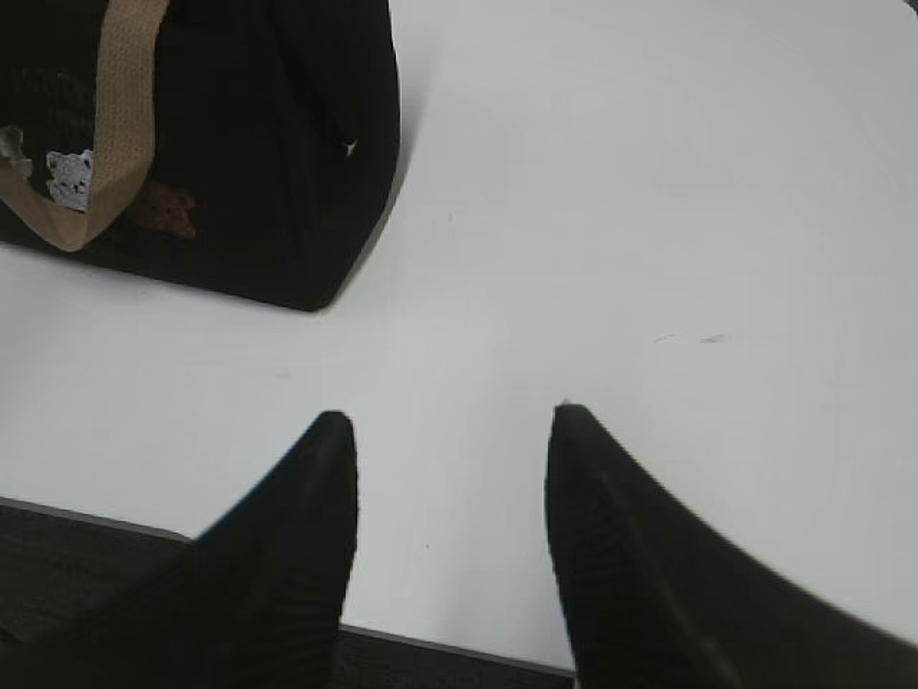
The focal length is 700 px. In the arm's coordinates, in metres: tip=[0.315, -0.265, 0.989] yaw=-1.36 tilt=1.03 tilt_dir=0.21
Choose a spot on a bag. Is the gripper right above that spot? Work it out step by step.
Bag: pixel (243, 158)
Spot straight below the gripper: (445, 669)
Gap right in the image ≈ -0.093 m
Gap up in the image ≈ 0.202 m
Image right, in the arm's axes = (cos(yaw), sin(yaw)) = (cos(-1.36), sin(-1.36)) = (0.209, -0.978)
Image up, in the arm's axes = (-sin(yaw), cos(yaw)) = (0.978, 0.209)
Move = gap right · image right + gap up · image up = -0.093 · (0.209, -0.978) + 0.202 · (0.978, 0.209) = (0.178, 0.133) m
New position = tip + move = (0.315, -0.265) + (0.178, 0.133) = (0.493, -0.132) m
Length of the move = √(0.178² + 0.133²) = 0.222 m
Lined up (within 0.02 m)? 0.222 ≥ 0.02, so no
